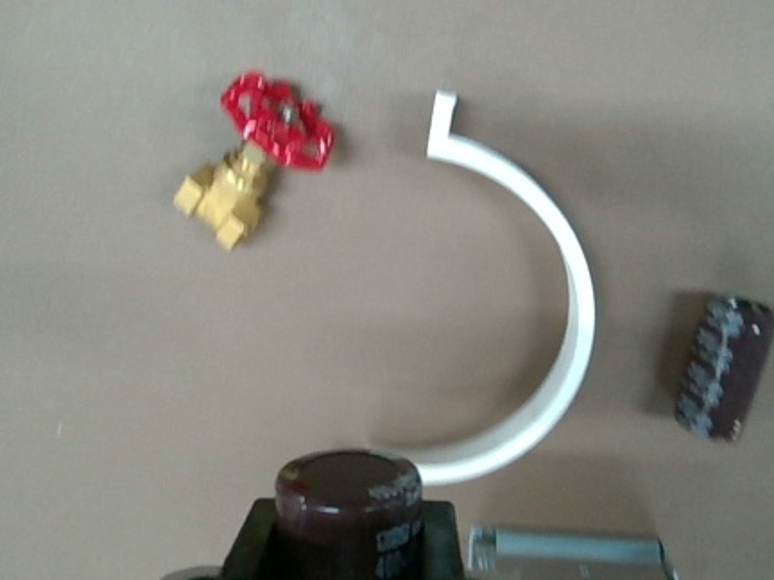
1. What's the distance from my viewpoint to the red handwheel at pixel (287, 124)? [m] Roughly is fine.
0.28 metres.
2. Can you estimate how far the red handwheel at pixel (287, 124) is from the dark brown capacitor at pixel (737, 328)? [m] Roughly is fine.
roughly 0.21 metres
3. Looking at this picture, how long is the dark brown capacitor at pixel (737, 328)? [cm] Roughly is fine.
My estimate is 6 centimetres.
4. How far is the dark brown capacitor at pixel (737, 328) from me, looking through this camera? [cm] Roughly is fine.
Somewhere near 30 centimetres.
